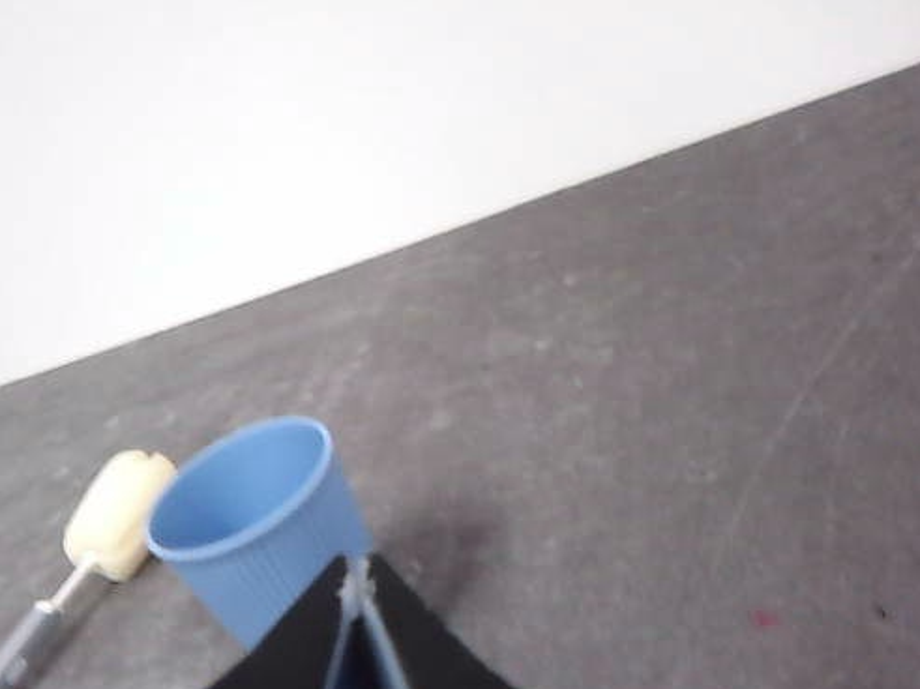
Do you know how far the fingertips are from the cup?
approximately 17.1 centimetres
